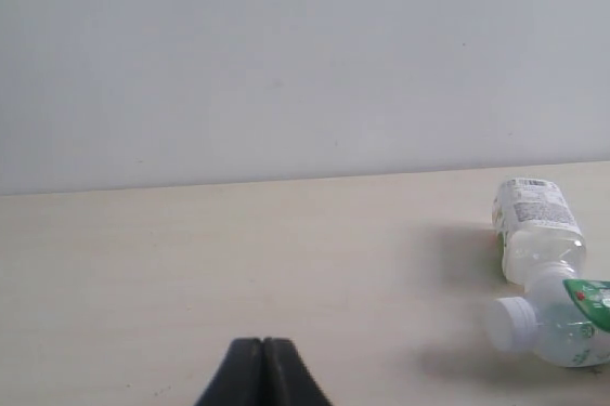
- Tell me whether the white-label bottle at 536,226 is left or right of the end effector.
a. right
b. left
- a
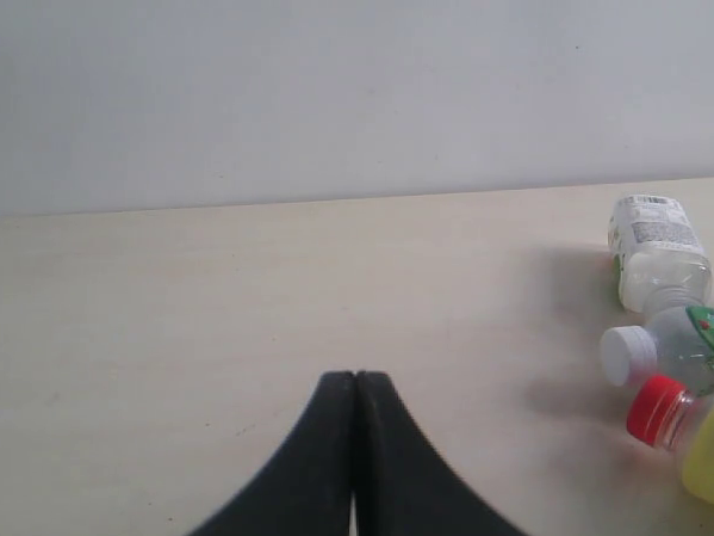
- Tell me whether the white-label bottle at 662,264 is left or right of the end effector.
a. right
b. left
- a
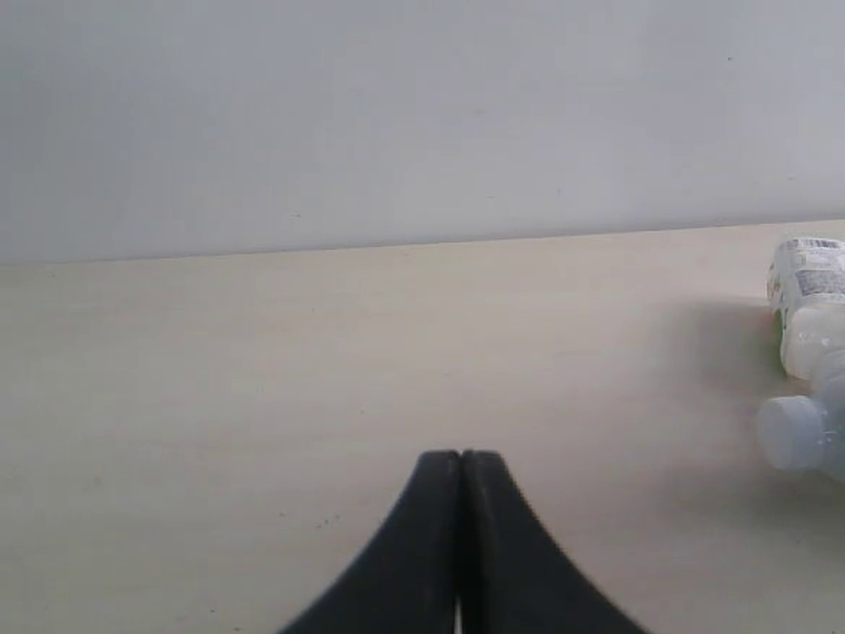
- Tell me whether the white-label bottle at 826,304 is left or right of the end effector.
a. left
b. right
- b
